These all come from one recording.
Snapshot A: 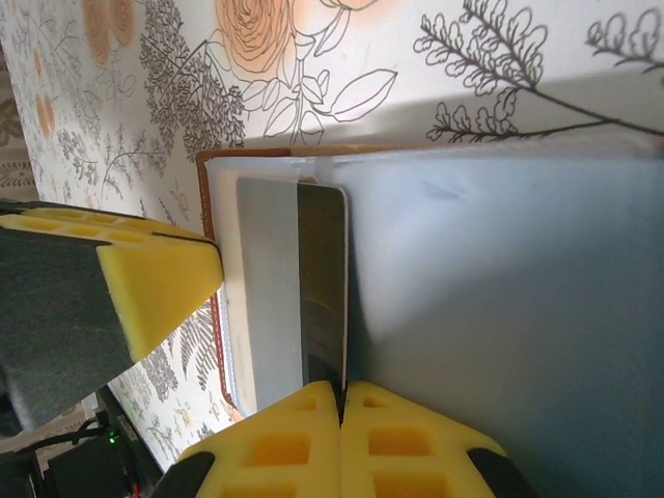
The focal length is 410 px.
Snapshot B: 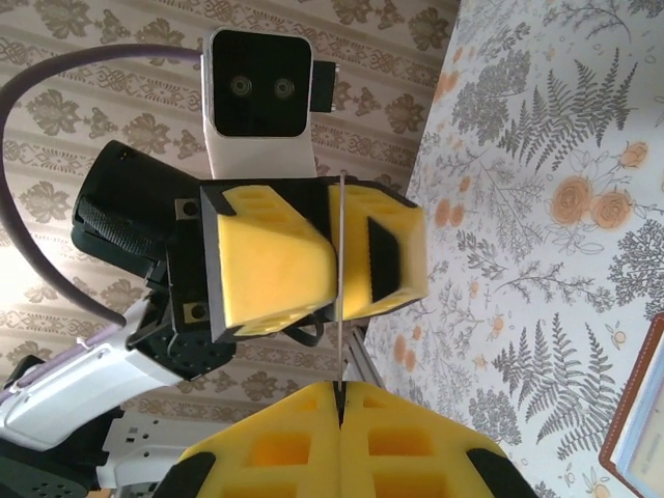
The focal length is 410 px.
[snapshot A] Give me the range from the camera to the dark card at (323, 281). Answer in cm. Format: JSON {"result_cm": 9.5}
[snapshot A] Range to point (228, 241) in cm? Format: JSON {"result_cm": 13.5}
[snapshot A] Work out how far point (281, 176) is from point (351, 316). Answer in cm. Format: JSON {"result_cm": 4.0}
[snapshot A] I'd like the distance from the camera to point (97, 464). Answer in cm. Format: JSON {"result_cm": 35.5}
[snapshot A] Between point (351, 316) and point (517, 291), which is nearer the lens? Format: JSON {"result": "point (517, 291)"}
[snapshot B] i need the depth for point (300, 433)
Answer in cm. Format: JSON {"result_cm": 7.0}
